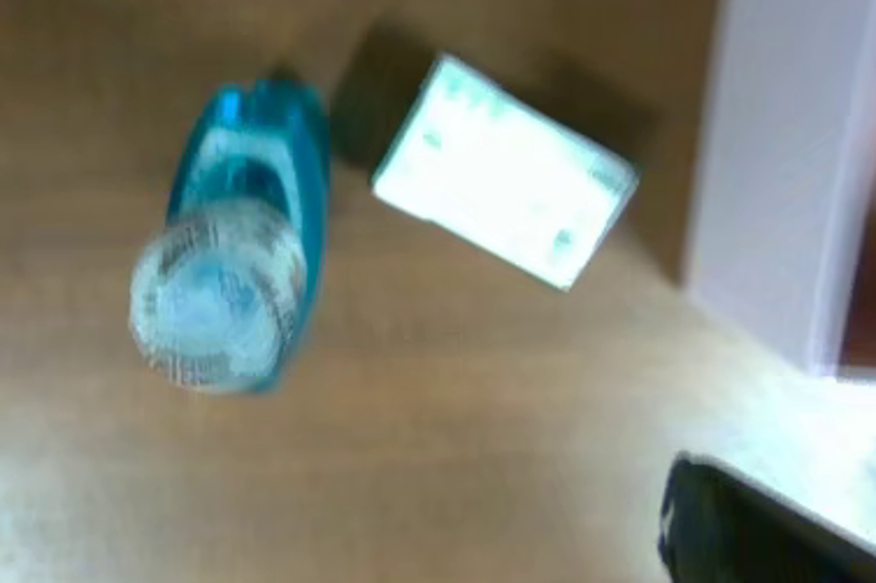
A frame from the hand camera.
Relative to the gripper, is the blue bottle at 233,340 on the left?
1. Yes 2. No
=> 1
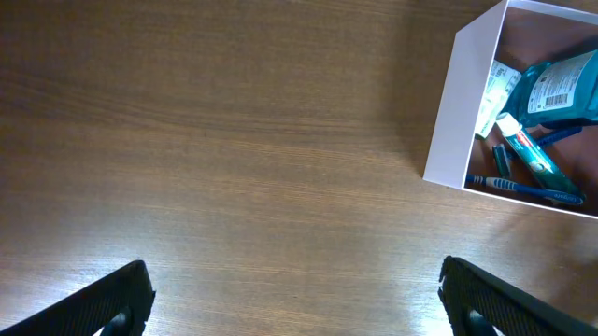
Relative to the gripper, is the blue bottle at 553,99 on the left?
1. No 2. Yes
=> 1
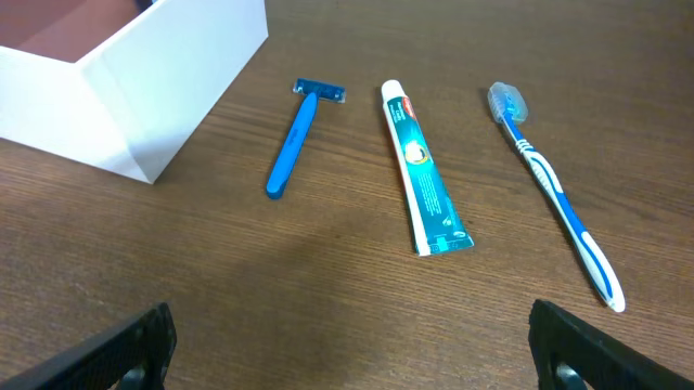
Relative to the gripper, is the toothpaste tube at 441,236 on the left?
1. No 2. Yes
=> 1
